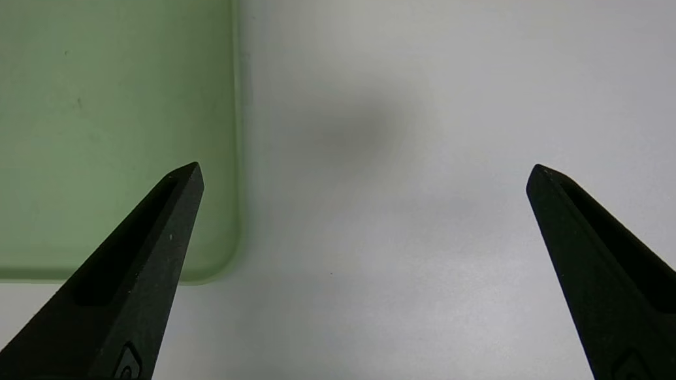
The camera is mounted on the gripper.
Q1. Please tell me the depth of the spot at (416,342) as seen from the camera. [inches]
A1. 10.3 in

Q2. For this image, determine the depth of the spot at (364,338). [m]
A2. 0.262 m

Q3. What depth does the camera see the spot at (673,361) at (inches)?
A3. 2.7 in

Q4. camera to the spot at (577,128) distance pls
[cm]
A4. 25.5 cm

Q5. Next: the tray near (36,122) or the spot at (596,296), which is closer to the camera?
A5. the spot at (596,296)

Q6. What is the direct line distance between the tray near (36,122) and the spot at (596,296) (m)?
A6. 0.315 m

